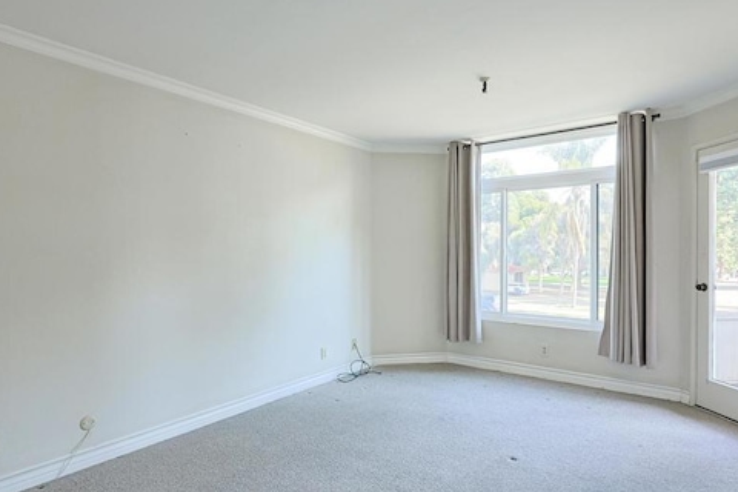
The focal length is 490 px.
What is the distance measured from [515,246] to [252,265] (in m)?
2.81

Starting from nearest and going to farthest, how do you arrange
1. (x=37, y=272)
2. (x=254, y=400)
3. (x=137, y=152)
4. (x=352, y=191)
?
1. (x=37, y=272)
2. (x=137, y=152)
3. (x=254, y=400)
4. (x=352, y=191)

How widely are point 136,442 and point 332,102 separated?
282 cm

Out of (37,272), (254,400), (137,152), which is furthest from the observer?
(254,400)

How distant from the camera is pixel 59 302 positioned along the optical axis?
281cm

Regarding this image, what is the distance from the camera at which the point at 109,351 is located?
306cm

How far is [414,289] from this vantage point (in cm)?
552

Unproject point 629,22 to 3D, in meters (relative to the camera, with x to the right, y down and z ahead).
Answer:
(1.34, -1.15, 2.61)

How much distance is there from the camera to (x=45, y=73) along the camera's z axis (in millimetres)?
2790

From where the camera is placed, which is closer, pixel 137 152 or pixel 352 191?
pixel 137 152

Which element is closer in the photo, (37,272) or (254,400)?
(37,272)

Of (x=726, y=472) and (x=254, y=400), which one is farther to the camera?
(x=254, y=400)

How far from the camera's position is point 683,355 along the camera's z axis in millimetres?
4202

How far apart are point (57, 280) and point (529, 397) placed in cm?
369

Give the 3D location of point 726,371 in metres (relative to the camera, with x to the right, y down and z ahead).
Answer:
(2.75, 0.97, 3.83)

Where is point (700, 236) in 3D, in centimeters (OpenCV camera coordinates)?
(265, -8, 401)

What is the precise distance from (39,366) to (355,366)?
304 cm

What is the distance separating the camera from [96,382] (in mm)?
2983

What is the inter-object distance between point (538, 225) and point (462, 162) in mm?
1031

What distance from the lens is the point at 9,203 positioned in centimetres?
263

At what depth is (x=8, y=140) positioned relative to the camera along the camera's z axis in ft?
8.65

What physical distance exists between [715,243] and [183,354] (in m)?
4.12

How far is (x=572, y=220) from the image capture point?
4918mm
